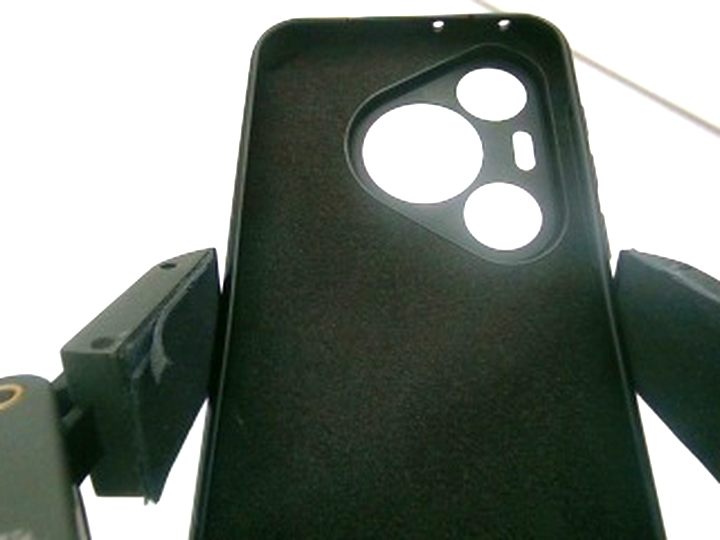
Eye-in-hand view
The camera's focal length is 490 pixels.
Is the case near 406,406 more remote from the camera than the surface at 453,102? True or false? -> false
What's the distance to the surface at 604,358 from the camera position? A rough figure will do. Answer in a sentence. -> The camera sees the surface at 604,358 at a depth of 9 centimeters.
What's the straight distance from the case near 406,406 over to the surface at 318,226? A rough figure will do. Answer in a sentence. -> From the case near 406,406 to the surface at 318,226 it is 4 centimeters.
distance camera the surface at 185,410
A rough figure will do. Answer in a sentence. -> The scene depth at the surface at 185,410 is 8 centimeters.
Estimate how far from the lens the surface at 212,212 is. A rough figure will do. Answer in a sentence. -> Seen from the camera, the surface at 212,212 lies at a depth of 20 centimeters.
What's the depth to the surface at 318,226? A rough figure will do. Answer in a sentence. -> Along the camera's viewing axis, the surface at 318,226 is 10 centimeters out.
